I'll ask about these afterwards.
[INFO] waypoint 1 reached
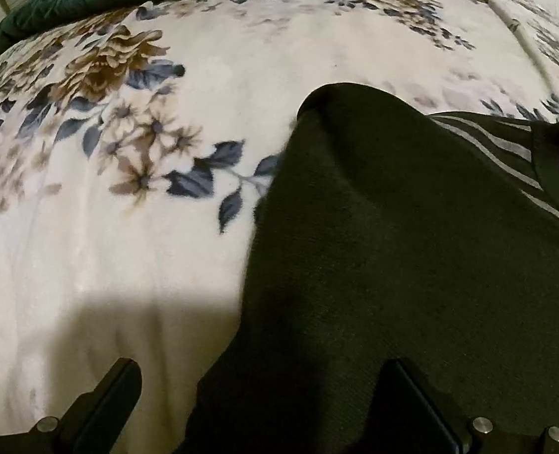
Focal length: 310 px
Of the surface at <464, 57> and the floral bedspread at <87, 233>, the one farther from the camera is the surface at <464, 57>.
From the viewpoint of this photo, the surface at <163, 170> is 16.7 cm away.
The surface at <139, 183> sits 16.3 cm from the camera.
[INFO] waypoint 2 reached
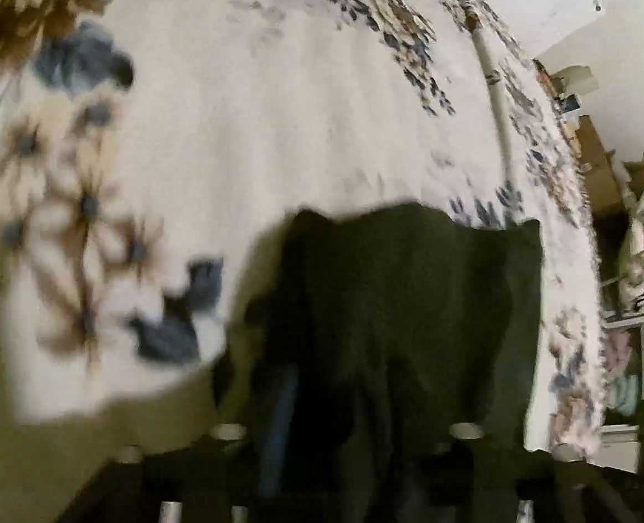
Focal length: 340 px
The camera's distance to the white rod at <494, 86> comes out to 41.2 cm.
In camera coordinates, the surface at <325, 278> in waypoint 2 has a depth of 14.7 cm.
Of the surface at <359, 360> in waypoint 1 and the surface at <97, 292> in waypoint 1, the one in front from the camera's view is the surface at <359, 360> in waypoint 1.
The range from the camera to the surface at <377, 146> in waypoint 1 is 14.3 cm.
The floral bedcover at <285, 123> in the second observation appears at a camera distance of 17.5 cm.
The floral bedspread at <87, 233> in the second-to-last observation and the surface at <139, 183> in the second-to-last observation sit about 4.2 cm from each other.
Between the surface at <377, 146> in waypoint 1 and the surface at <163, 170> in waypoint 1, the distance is 11.8 cm.
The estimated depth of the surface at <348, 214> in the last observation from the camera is 18.7 cm.
